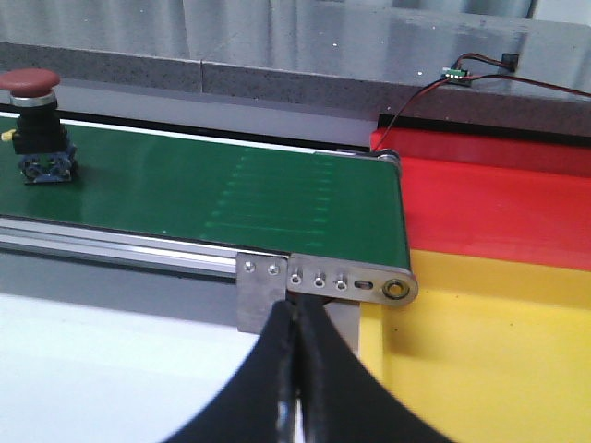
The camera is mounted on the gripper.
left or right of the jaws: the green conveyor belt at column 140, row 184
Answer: From what I can see, left.
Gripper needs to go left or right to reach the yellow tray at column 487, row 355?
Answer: Right, no doubt.
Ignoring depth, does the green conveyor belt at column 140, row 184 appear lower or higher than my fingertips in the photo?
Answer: In the photo, the green conveyor belt at column 140, row 184 appears higher than the fingertips.
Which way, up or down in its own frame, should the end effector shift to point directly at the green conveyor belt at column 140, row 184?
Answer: Move down.
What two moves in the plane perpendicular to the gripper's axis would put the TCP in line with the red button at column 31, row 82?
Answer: Move the gripper 18.0 centimeters left and 4.3 centimeters up.
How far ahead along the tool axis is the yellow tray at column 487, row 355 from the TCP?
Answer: Close to 16.0 centimeters.
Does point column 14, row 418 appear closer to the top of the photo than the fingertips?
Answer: No.
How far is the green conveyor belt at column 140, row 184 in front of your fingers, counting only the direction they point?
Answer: It's 23.4 centimeters.
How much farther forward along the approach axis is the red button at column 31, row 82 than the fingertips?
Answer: The red button at column 31, row 82: 22.1 centimeters.
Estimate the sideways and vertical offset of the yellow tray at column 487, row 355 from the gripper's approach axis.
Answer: It's 12.8 centimeters right and 13.1 centimeters down.
